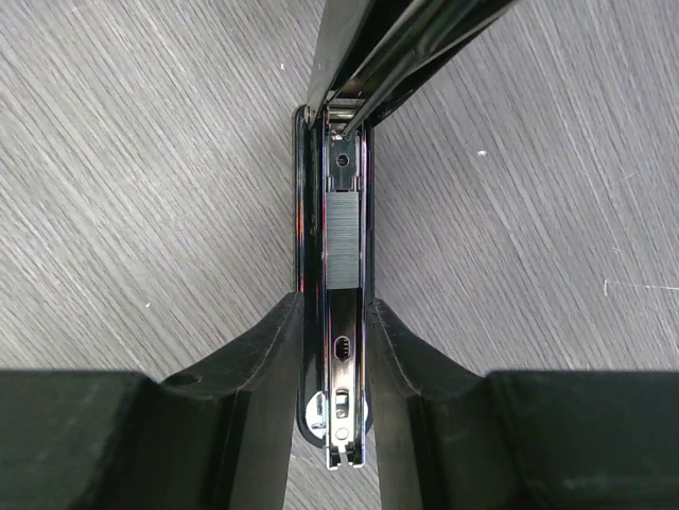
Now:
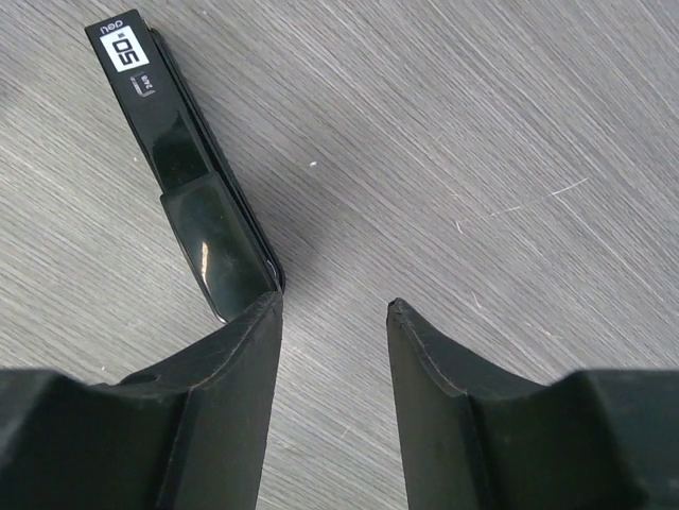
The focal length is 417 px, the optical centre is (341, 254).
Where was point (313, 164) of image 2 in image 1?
[482, 153]
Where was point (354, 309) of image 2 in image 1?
[456, 339]
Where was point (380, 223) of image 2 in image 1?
[525, 251]
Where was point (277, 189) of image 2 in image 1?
[430, 167]
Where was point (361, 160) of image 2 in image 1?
[535, 170]
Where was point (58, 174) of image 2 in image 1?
[184, 49]
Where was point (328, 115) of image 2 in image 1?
[522, 101]
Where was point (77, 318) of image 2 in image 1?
[140, 234]
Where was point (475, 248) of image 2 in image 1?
[612, 317]
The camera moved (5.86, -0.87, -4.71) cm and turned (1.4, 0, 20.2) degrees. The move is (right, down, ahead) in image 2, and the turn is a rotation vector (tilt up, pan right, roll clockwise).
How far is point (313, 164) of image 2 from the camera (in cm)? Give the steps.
Same point in image 1: (482, 153)
Lens distortion: small
Without the rotation = (482, 153) rotated by (-1.4, 0, -20.2) degrees = (440, 121)
Disparity in x = 440 - 313 = 127 px
Pixels from centre = 440 - 341 = 99 px
Depth = (focal length * move right - pixels from centre * move ahead) / disparity = (417 * 5.86 - 99 * (-4.71)) / 127 = (2443.62 - (-466.29)) / 127 = 2909.91 / 127 = 22.9 cm
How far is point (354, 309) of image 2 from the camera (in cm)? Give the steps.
Same point in image 1: (456, 339)
Lens distortion: small
Without the rotation = (456, 339) rotated by (-1.4, 0, -20.2) degrees = (481, 304)
Disparity in x = 481 - 354 = 127 px
Pixels from centre = 481 - 341 = 140 px
Depth = (focal length * move right - pixels from centre * move ahead) / disparity = (417 * 5.86 - 140 * (-4.71)) / 127 = (2443.62 - (-659.4)) / 127 = 3103.02 / 127 = 24.4 cm
